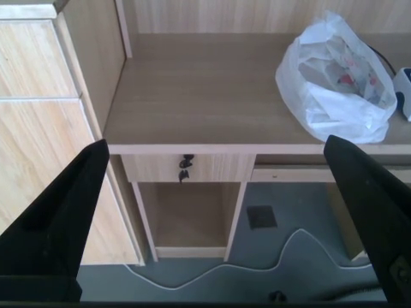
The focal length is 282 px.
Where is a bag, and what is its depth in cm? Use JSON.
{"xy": [335, 77], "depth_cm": 69.2}
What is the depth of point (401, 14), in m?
0.789
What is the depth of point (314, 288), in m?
1.009
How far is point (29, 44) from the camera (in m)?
0.398
